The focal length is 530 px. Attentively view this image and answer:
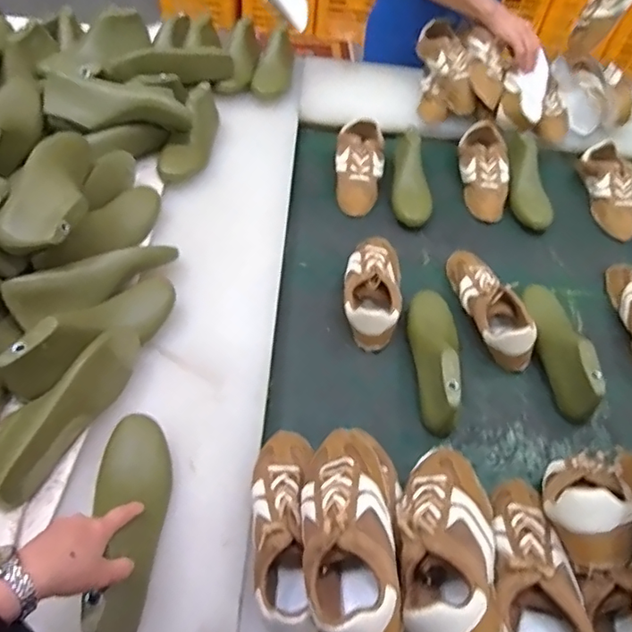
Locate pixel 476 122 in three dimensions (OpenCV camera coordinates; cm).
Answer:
(35.4, -42.5, 117.2)

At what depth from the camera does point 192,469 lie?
64.8 cm

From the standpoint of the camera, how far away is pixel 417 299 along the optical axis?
876 mm

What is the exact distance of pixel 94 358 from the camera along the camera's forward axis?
65.7 cm

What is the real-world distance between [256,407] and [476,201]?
66.3 cm

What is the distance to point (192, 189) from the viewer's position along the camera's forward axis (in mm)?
977

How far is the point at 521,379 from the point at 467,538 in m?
0.391

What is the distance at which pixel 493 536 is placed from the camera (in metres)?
0.547

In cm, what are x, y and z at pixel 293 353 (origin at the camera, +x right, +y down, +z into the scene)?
(-3.6, 6.1, 84.9)

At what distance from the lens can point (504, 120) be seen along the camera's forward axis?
116.7 centimetres

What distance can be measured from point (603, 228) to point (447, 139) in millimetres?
388

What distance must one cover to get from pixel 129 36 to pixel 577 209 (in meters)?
1.034

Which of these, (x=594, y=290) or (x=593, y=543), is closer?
(x=593, y=543)

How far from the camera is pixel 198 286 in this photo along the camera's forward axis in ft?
2.720

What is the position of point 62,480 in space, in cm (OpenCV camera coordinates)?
(-30.6, 19.8, 63.1)

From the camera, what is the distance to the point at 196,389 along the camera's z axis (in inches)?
27.97

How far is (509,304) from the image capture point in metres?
0.906

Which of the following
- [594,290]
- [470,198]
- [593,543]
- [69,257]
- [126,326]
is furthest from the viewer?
[470,198]

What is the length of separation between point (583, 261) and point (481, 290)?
290 millimetres

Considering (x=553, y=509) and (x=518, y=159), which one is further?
(x=518, y=159)

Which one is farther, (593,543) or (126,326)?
(126,326)

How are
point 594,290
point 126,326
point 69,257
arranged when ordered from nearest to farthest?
point 126,326
point 69,257
point 594,290

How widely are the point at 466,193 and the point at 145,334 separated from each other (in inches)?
28.38
